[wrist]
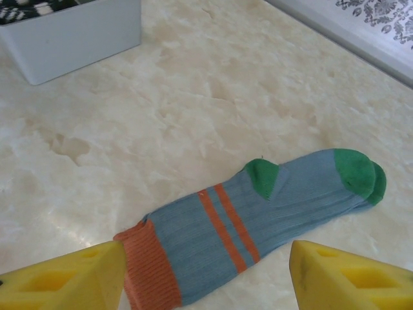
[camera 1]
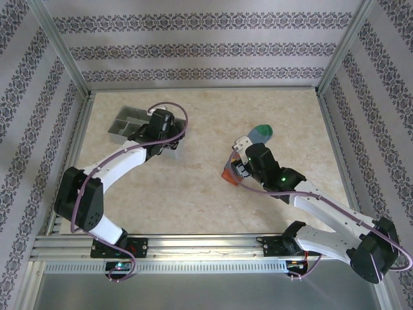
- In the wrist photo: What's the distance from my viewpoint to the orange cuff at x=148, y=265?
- 22.2 centimeters
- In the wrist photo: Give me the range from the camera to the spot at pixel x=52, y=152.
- 26.2 centimeters
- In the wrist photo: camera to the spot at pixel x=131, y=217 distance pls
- 25.2 centimeters
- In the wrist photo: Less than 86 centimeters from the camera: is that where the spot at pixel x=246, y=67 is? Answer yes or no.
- yes
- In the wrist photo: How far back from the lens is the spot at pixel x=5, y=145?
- 25.4 centimeters
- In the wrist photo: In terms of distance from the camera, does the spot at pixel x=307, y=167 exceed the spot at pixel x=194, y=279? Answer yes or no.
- yes
